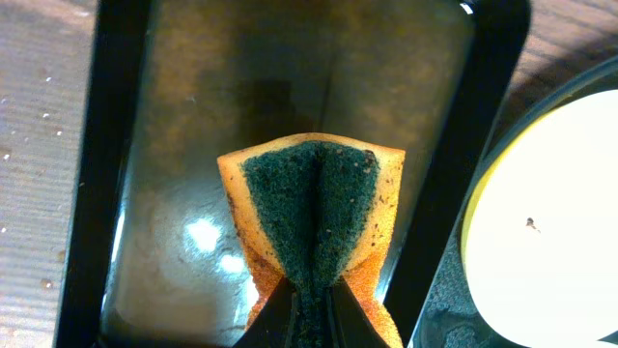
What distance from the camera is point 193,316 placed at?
7.83 inches

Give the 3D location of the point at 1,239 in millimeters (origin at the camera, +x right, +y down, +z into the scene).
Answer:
(-174, 36, 174)

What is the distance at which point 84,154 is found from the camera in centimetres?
13.4

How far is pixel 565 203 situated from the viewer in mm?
219

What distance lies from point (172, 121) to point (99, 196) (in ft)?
0.17

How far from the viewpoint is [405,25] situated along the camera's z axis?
0.579 ft

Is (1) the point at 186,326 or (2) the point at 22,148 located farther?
(1) the point at 186,326

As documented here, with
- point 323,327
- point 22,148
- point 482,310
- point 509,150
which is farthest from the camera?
point 482,310

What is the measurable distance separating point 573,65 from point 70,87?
0.986ft

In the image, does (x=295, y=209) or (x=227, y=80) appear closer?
(x=295, y=209)

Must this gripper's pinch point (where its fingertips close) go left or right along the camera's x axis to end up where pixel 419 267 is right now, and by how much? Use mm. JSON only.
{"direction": "right", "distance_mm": 66}

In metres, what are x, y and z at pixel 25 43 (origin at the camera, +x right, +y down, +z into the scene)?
(-0.142, -0.065, 0.154)

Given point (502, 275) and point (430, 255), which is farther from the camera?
point (502, 275)

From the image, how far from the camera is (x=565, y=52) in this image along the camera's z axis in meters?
0.20

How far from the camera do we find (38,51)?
156 millimetres

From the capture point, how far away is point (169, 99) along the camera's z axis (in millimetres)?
167

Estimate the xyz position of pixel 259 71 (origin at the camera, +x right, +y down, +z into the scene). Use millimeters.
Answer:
(-28, -56, 171)

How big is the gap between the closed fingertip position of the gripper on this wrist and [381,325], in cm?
2.4

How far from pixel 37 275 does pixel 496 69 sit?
282mm

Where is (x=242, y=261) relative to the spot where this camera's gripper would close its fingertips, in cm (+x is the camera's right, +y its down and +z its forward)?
(-4.2, 2.0, 10.0)

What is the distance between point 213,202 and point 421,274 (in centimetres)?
13.0

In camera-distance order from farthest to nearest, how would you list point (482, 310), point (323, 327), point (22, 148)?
point (482, 310) → point (22, 148) → point (323, 327)

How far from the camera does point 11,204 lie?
17.0 cm

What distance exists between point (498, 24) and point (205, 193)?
18.5cm

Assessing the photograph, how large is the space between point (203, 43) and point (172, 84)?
0.03m

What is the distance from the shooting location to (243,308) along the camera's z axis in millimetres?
203

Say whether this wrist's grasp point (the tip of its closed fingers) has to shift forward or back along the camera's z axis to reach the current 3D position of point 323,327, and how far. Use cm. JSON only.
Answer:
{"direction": "back", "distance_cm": 1.8}
